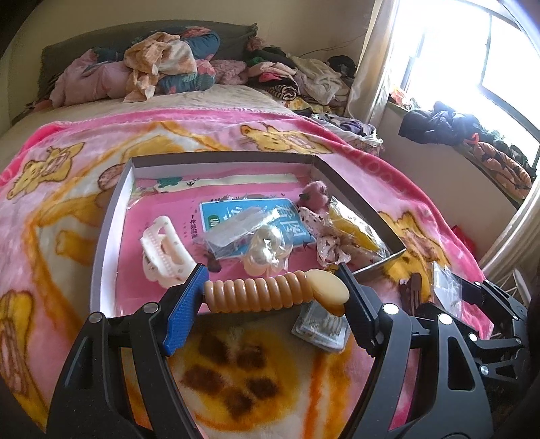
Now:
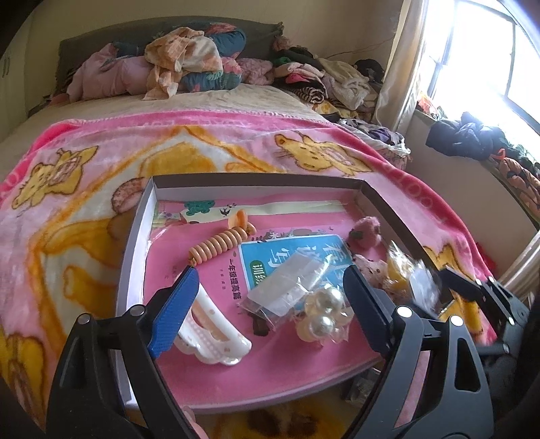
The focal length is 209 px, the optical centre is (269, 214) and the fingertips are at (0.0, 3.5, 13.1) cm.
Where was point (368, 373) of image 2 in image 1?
[310, 306]
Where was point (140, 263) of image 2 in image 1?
[119, 223]
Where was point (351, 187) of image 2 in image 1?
[303, 162]
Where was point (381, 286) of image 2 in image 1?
[324, 231]
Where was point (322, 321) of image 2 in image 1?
[262, 252]
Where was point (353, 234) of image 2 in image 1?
[302, 197]
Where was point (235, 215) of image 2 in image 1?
[198, 186]
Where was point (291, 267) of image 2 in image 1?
[240, 217]
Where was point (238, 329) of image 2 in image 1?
[192, 257]
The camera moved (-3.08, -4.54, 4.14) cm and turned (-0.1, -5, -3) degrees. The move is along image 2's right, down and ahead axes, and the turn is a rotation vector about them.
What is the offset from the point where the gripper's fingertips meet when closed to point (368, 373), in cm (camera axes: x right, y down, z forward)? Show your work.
In image 1: (310, 306)
Lens distortion: too large to triangulate
Depth by eye ~ 10.5 cm
Right of the camera ~ 7.2 cm
Down from the camera ~ 11.4 cm
From the fingertips = (right, down, depth) - fingertips = (7.2, 11.4, 10.5) - (0.0, 3.5, 13.1) = (7.2, 7.9, -2.6) cm
Between the fingers? no
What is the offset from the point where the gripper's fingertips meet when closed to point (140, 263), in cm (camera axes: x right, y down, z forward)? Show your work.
In image 1: (119, 223)
Lens distortion: too large to triangulate
Depth by eye ~ 15.5 cm
Right of the camera ~ -11.4 cm
Down from the camera ~ 4.3 cm
From the fingertips = (right, down, depth) - fingertips = (-11.4, 4.3, 15.5) - (0.0, 3.5, 13.1) = (-11.4, 0.8, 2.4) cm
Between the fingers? no
